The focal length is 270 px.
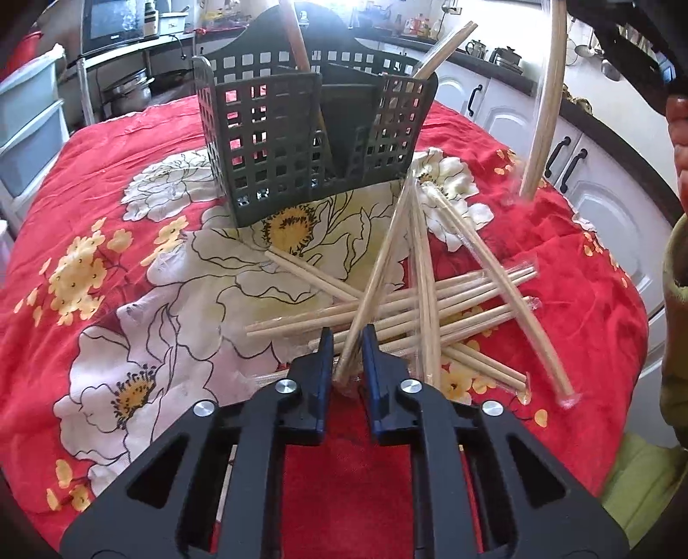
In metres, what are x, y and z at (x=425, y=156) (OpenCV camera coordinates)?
(0.093, -0.133, 0.270)

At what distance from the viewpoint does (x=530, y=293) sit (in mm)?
180

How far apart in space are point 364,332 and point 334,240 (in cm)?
8.1

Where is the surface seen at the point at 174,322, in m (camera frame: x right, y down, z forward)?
(-0.096, 0.027, 0.127)

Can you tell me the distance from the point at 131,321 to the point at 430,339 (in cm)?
16.6

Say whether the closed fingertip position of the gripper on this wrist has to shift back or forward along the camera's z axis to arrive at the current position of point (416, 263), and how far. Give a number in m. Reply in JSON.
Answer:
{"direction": "forward", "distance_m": 0.036}

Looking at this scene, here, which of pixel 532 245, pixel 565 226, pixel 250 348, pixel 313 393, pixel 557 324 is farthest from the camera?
pixel 565 226

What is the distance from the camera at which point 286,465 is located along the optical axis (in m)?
0.09

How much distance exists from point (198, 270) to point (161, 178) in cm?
12.9

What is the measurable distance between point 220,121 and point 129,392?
150 mm

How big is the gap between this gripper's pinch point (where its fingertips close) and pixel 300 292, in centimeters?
4.1

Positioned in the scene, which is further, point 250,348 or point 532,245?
point 532,245

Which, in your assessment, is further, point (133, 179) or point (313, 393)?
point (133, 179)

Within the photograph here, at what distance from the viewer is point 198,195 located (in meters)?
0.20

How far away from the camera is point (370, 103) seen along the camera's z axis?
15.8 cm

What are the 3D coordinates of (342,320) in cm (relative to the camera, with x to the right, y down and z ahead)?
(0.0, 2.3, 13.5)

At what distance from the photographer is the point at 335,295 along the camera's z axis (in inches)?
6.04

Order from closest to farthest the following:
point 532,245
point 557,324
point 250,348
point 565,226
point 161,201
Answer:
point 250,348, point 557,324, point 161,201, point 532,245, point 565,226

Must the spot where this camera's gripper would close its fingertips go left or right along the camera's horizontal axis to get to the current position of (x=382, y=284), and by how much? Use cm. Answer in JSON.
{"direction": "right", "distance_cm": 2.2}

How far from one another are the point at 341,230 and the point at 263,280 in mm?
63

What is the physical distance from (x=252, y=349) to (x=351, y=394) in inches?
2.15

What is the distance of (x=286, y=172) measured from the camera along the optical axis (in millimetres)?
166

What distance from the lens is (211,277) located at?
0.482 feet

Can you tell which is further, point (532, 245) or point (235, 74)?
point (532, 245)

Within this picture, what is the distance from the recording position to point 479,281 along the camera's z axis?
0.557 feet

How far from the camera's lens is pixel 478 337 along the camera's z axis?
0.490 ft

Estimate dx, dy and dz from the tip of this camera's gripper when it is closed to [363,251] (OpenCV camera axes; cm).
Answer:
(1.3, -5.0, 4.3)
